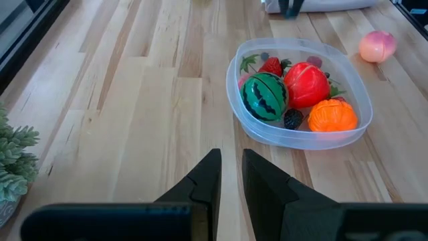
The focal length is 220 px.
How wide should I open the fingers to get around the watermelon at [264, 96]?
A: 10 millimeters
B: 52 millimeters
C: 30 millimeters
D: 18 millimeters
B
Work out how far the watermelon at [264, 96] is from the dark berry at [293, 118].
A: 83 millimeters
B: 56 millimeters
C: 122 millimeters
B
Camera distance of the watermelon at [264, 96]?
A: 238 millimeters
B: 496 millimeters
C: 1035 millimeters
A
